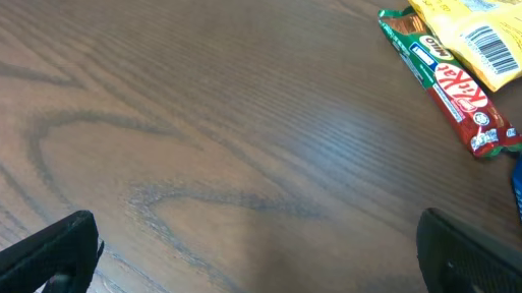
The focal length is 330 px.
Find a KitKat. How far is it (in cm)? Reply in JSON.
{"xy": [449, 80], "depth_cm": 22.6}
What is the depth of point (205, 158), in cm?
21.4
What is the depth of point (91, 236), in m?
0.094
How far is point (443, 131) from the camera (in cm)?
22.7
